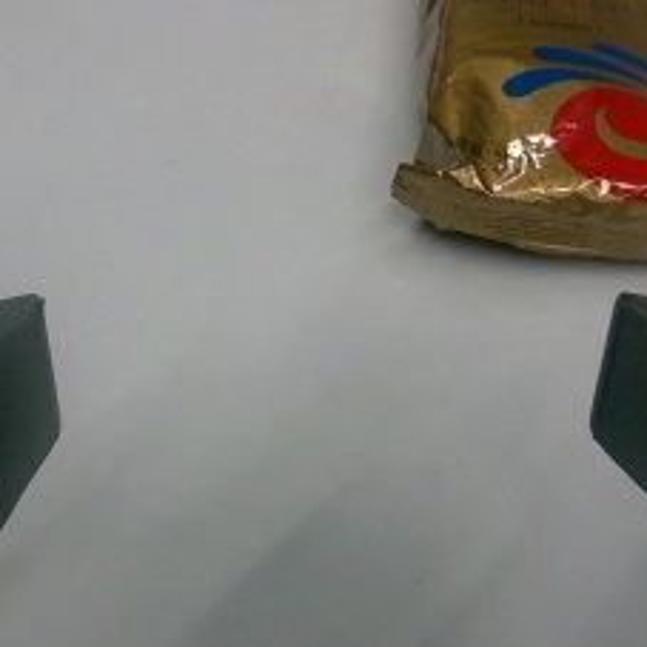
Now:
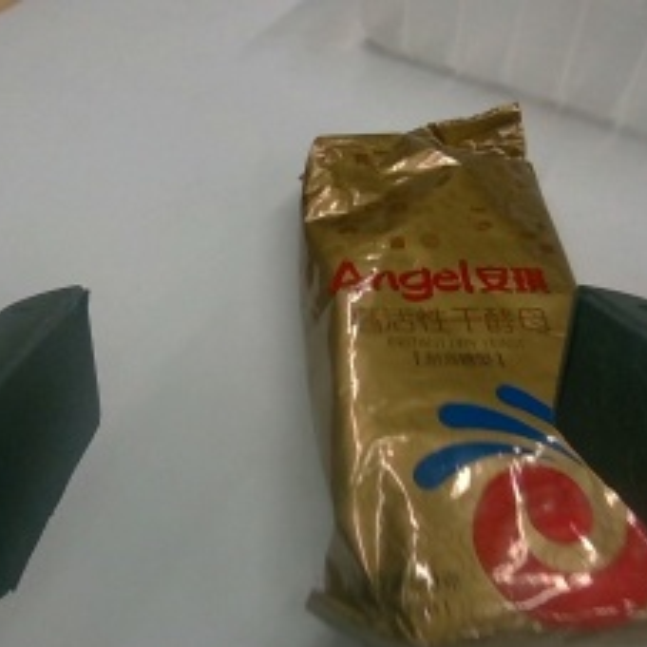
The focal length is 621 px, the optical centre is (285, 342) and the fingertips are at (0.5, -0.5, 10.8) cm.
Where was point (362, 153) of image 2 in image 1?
out of view
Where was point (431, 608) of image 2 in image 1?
[505, 172]
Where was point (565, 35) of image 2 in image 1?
out of view
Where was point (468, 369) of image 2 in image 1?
[568, 31]
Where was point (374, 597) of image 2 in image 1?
[456, 159]
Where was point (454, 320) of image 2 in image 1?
[560, 3]
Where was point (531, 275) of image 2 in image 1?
out of view
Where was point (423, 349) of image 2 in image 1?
[527, 16]
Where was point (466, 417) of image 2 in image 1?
[559, 55]
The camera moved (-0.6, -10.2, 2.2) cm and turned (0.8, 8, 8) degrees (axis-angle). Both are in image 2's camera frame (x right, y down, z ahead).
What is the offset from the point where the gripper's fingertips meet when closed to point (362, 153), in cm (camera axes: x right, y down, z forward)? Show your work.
Same point in image 1: out of view, so can't triangulate
Estimated depth ~ 21.9 cm
Right of the camera = (x - centre x) * depth / focal length = (362 - 285) * 21.9 / 621 = 2.7 cm
Down from the camera = (y - centre y) * depth / focal length = (153 - 342) * 21.9 / 621 = -6.7 cm
Offset = (right, down, depth) - fingertips = (2.7, -6.7, 21.9) - (0.5, -0.5, 10.8) = (2.2, -6.2, 11.1) cm
Between the fingers? no
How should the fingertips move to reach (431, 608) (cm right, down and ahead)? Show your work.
Same point in image 1: (505, 172)
Lens distortion: small
Corrected for the turn = (505, 172) rotated by (-0.8, -8, -8) degrees = (387, 165)
Disparity in y = 165 - 608 = -443 px
Pixels from centre = 165 - 342 = -177 px
Depth = (focal length * move down - pixels from centre * move ahead) / disparity = (621 * (-10.2) - (-177) * 2.2) / (-443) = (-6334.2 - (-389.4)) / (-443) = -5944.8 / (-443) = 13.4 cm
Right of the camera = (x - centre x) * depth / focal length = (431 - 285) * 13.4 / 621 = 3.2 cm
Down from the camera = (y - centre y) * depth / focal length = (608 - 342) * 13.4 / 621 = 5.7 cm
Offset = (right, down, depth) - fingertips = (3.2, 5.7, 13.4) - (0.5, -0.5, 10.8) = (2.7, 6.2, 2.6) cm
Between the fingers? no
